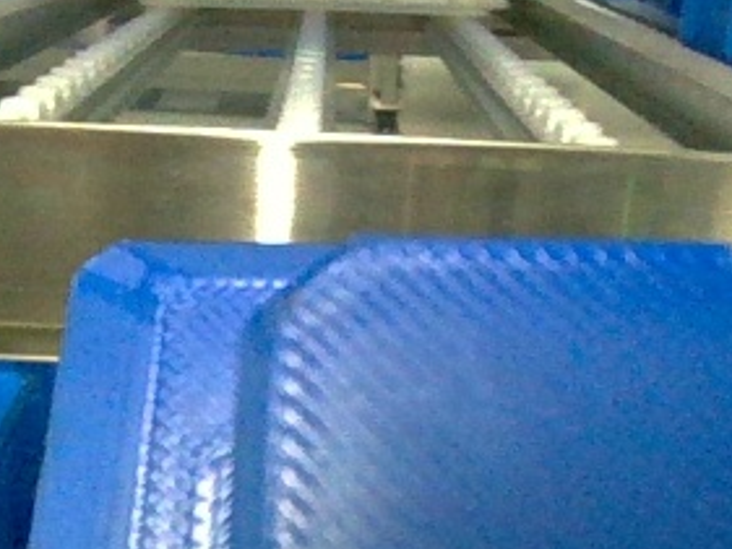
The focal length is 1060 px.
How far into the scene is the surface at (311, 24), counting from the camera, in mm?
970 millimetres
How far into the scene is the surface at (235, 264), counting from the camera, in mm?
77 millimetres
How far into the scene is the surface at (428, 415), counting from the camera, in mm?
69 millimetres
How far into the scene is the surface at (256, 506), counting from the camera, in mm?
66 millimetres
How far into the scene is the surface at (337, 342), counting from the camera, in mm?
71 millimetres
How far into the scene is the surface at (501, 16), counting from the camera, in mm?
1112 millimetres
